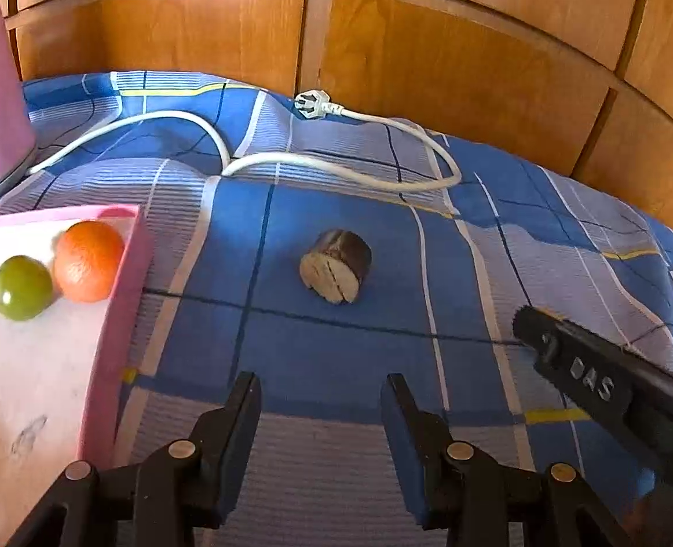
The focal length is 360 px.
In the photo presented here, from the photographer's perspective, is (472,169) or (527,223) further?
(472,169)

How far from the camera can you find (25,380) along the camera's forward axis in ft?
0.347

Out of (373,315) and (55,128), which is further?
(55,128)

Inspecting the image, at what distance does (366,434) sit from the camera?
0.436 ft

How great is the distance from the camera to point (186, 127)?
0.288 metres

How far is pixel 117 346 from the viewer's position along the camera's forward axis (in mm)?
118

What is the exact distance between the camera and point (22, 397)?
101 mm

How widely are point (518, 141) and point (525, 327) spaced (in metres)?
0.322

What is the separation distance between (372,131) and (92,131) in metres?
0.257

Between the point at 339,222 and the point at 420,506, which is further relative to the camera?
the point at 339,222

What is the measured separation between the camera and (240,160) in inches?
8.19

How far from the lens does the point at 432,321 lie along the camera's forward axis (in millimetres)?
183

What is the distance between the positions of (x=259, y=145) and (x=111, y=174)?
0.407 feet

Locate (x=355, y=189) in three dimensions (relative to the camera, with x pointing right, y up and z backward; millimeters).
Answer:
(14, 59, -244)

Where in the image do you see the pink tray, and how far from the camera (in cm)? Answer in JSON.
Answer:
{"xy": [114, 348], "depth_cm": 11.4}

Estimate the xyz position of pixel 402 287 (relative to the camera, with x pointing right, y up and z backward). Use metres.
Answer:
(0.037, -0.008, -0.194)

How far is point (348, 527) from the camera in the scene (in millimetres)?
104

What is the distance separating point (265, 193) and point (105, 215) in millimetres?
95

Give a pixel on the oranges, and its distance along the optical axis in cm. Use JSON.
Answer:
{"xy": [89, 261], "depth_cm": 12.5}
